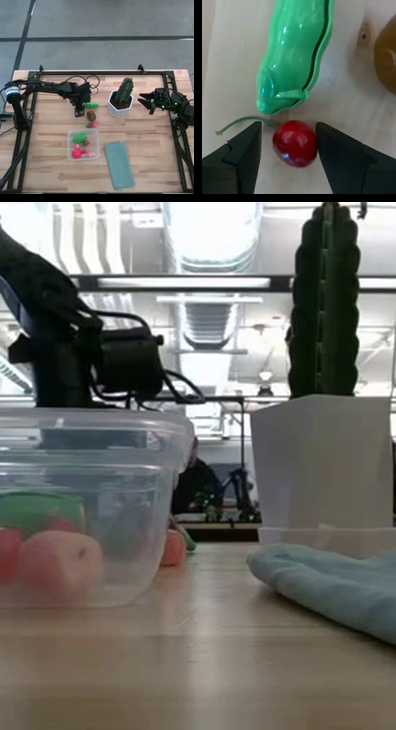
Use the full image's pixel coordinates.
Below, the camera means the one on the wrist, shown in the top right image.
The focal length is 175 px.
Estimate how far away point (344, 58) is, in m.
0.11
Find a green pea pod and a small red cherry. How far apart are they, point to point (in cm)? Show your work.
Green pea pod: pixel (296, 54), depth: about 8.3 cm
Small red cherry: pixel (294, 143), depth: about 9.6 cm
Gap across the image: about 4.6 cm
Depth gap = 9.6 - 8.3 = 1.3 cm
Distance = sqrt(gap across the image^2 + depth gap^2) = sqrt(4.6^2 + 1.3^2) = 4.8 cm
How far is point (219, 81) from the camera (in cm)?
10.8
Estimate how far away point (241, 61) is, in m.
0.11
